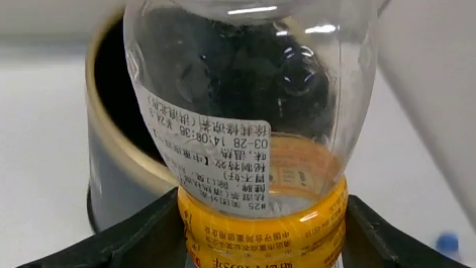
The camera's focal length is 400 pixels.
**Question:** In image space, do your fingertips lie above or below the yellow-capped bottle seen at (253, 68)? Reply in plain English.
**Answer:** In the photo, the fingertips are below the yellow-capped bottle seen at (253, 68).

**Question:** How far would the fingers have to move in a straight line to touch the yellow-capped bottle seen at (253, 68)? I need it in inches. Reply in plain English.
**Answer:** The yellow-capped bottle seen at (253, 68) is located 2.6 in from the end effector's fingertips.

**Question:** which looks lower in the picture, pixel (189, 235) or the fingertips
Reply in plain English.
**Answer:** Pixel (189, 235) is lower in the picture.

